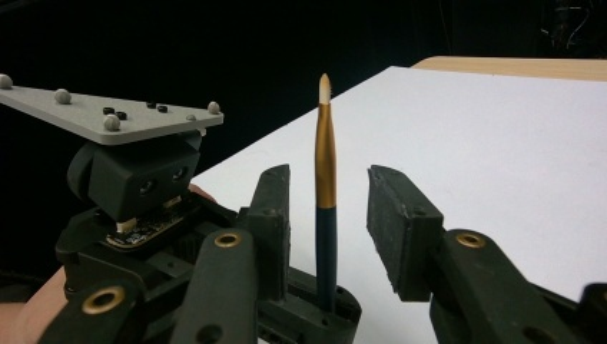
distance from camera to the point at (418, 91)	47.0 cm
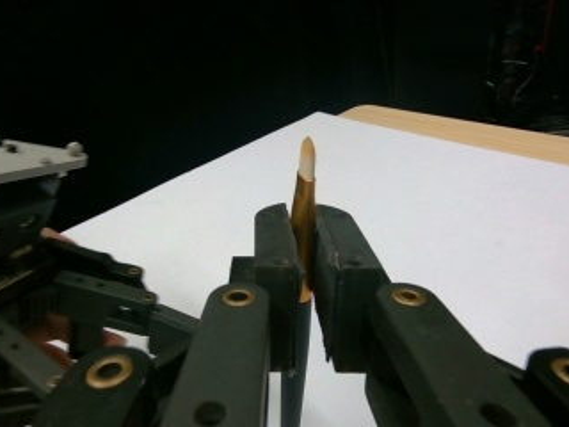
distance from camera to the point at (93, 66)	102.0 cm
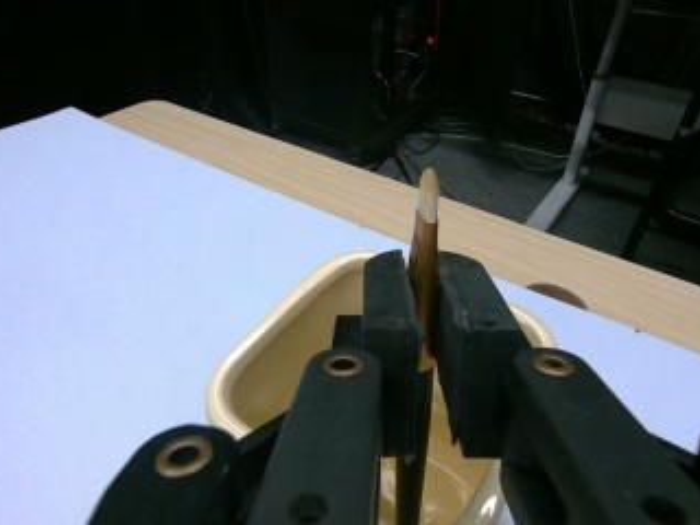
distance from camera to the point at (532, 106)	186.9 cm
